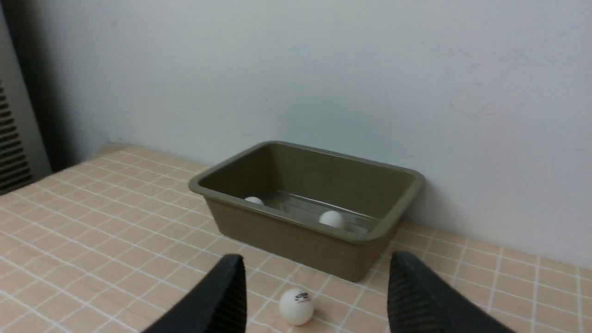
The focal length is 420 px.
The distance from the camera to pixel (72, 148) comes out to one thousand one hundred sixty-seven millimetres.
The straight-line distance between pixel (72, 148) and pixel (511, 92) is one thousand one hundred one millimetres.
distance from pixel (399, 60) to pixel (355, 134) is roughly one hundred forty-two millimetres
The z-distance from the camera to pixel (461, 58) is five hundred sixty-eight millimetres.
The camera sees pixel (511, 92) at a depth of five hundred fifty-three millimetres.
The direct distance between pixel (77, 147) and pixel (510, 90) works out to one thousand seventy-seven millimetres.
Measured from the camera, pixel (355, 134) is six hundred ninety-seven millimetres away.
